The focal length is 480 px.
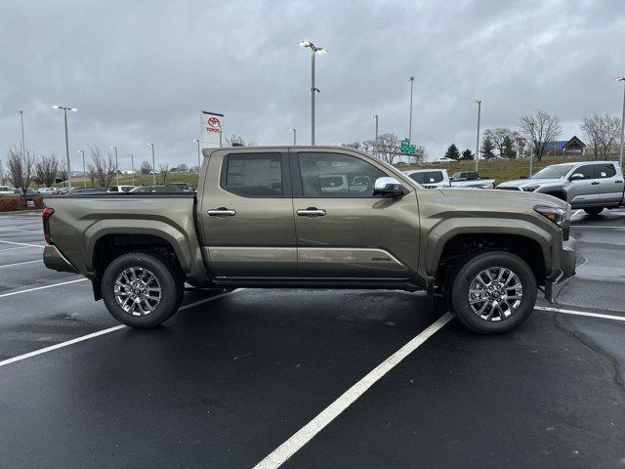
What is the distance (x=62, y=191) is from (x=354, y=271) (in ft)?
172

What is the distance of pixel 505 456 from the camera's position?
2.79 m

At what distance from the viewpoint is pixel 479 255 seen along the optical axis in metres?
4.75

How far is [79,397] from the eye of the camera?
3.67 m

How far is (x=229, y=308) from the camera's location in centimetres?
608

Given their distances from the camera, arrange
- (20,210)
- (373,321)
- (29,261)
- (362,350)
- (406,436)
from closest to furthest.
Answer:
(406,436) < (362,350) < (373,321) < (29,261) < (20,210)

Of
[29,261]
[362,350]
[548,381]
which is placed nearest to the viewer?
[548,381]

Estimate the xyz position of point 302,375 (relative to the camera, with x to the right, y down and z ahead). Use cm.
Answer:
(-8, 116, 393)

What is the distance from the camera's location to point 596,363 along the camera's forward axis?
13.4 feet

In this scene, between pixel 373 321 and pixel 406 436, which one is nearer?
pixel 406 436

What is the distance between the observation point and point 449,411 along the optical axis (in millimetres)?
3314

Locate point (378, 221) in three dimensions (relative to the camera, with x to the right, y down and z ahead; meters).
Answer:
(0.65, -0.13, 4.73)

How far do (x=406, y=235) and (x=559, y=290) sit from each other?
3250 mm

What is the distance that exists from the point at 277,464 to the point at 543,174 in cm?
1602

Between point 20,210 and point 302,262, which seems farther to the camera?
point 20,210

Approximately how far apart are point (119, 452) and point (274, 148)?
3211 mm

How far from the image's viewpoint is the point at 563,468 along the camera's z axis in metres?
2.66

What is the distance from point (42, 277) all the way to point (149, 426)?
21.1 feet

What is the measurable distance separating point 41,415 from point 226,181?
266 centimetres

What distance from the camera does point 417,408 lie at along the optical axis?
3.36m

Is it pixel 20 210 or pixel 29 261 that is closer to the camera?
pixel 29 261

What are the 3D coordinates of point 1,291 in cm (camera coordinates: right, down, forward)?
(-481, 88, 738)

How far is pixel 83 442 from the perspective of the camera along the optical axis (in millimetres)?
3025
